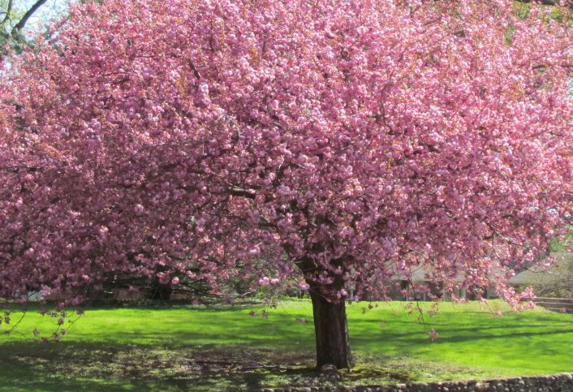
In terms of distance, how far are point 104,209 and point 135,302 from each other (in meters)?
15.4

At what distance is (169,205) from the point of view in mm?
16023

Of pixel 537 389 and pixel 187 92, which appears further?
pixel 537 389

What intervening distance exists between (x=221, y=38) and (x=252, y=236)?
3767 mm

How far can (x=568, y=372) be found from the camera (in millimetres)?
21484

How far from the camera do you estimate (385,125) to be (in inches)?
597

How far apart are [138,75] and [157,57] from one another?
106cm

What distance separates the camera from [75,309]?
2686 cm

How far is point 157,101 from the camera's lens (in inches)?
631

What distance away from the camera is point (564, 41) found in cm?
1899

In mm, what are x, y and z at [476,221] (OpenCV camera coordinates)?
(3454, 456, 15350)

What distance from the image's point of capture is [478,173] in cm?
1486

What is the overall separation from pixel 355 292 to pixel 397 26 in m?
5.55

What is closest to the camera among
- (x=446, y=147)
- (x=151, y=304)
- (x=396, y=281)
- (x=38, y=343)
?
(x=446, y=147)

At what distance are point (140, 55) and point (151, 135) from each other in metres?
2.50

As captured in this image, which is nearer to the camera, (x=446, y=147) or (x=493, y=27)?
(x=446, y=147)

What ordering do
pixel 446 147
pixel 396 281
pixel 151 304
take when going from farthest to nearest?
pixel 151 304 → pixel 396 281 → pixel 446 147

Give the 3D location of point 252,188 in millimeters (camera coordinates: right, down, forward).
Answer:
(-649, -139, 16012)

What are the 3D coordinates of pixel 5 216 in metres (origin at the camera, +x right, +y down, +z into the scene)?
(-5.76, 0.41, 17.55)

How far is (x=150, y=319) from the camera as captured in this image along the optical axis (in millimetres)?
27667

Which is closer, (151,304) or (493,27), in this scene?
(493,27)

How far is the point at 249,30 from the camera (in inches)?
640

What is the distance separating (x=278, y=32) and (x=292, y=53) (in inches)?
24.2
